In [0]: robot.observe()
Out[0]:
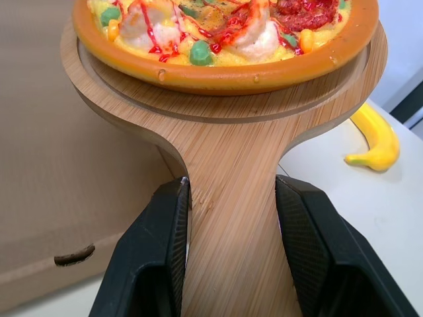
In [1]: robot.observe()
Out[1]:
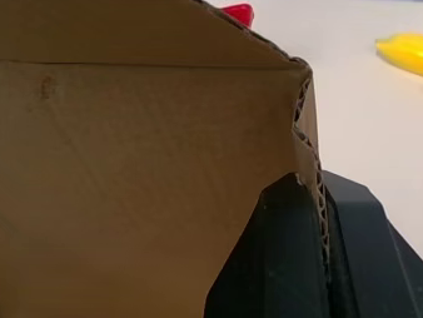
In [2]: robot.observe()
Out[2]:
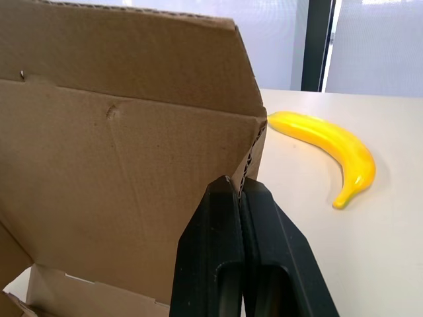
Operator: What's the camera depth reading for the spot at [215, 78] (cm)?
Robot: 8 cm
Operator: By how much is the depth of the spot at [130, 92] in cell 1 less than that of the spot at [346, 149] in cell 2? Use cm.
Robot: 22 cm
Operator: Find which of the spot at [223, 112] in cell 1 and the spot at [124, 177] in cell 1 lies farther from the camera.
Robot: the spot at [124, 177] in cell 1
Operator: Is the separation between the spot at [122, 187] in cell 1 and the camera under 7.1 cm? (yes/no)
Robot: no
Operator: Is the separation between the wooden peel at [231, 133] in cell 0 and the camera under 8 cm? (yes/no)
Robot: no
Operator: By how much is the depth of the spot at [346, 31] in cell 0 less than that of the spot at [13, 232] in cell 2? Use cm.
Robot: 7 cm
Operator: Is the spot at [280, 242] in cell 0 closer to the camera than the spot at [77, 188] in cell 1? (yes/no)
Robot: yes
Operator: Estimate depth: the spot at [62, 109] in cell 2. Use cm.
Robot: 11 cm
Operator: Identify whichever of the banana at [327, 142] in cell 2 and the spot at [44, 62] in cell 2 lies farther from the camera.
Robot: the banana at [327, 142] in cell 2
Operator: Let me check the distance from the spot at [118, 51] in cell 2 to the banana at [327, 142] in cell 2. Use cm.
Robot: 32 cm
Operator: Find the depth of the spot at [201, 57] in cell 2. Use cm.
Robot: 7 cm
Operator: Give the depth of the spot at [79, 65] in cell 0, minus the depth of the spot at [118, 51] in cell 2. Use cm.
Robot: 5 cm
